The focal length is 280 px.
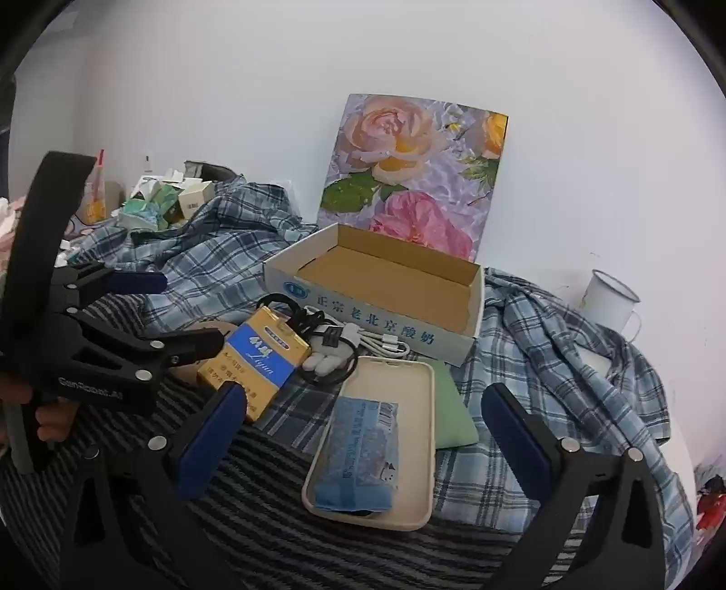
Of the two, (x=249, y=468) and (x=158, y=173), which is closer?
(x=249, y=468)

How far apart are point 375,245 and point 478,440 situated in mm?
326

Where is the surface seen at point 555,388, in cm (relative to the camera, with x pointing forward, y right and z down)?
(22.7, 19.9, 8.7)

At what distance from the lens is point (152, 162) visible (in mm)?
742

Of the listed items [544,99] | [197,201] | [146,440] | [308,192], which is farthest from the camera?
[308,192]

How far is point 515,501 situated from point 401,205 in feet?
1.427

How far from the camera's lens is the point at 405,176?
43.2 cm

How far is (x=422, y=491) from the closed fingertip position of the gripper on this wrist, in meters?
0.079

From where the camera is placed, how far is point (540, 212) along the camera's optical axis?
410 mm

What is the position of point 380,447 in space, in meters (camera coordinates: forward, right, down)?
(0.140, 0.011, 0.080)

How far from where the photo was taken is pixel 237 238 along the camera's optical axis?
0.395m

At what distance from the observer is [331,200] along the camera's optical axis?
49.4 centimetres

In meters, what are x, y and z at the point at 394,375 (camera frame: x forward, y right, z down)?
(0.230, 0.028, 0.061)

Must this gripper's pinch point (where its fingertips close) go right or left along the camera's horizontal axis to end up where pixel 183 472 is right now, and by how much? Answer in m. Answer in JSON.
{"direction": "left", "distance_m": 0.049}

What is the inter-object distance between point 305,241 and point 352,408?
0.263 m

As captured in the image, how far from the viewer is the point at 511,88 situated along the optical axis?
1.069 ft

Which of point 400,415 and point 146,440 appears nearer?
point 146,440

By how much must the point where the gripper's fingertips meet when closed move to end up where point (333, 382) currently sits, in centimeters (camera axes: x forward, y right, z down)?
(8.5, -2.3, 2.6)

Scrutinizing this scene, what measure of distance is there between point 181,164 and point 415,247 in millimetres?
805

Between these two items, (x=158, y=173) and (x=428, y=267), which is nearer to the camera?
(x=428, y=267)

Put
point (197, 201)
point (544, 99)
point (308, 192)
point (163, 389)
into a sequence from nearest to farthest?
point (163, 389)
point (544, 99)
point (197, 201)
point (308, 192)

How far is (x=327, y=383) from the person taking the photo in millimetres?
216

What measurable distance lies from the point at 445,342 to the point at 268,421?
0.169m

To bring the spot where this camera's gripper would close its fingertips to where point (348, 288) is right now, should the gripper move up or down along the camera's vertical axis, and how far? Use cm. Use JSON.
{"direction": "up", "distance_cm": 5.5}

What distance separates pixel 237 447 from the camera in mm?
147

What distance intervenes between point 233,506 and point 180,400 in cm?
8.7

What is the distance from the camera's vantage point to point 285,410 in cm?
19.4
